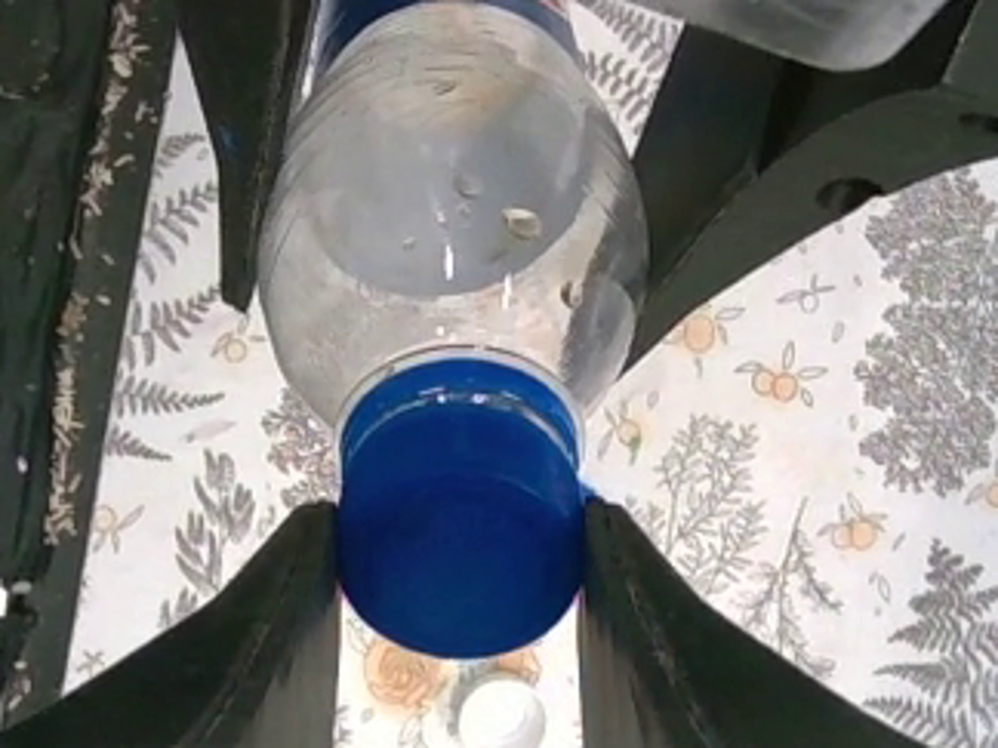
To reach the white cap at pixel x=497, y=724, which is stationary, would the blue cap at pixel x=457, y=494 move closer to the camera or farther from the camera? -> farther
Does the bottle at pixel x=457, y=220 have to move farther from or closer to the camera to get to the white cap at pixel x=497, y=724? -> farther
In the camera image, is the bottle up or down from the white cap at pixel x=497, y=724? -> up
Does the width of the blue cap at pixel x=457, y=494 fall short of 2 in? True or false? -> True
For reaching the white cap at pixel x=497, y=724, does the blue cap at pixel x=457, y=494 go up or down in the picture? -> down
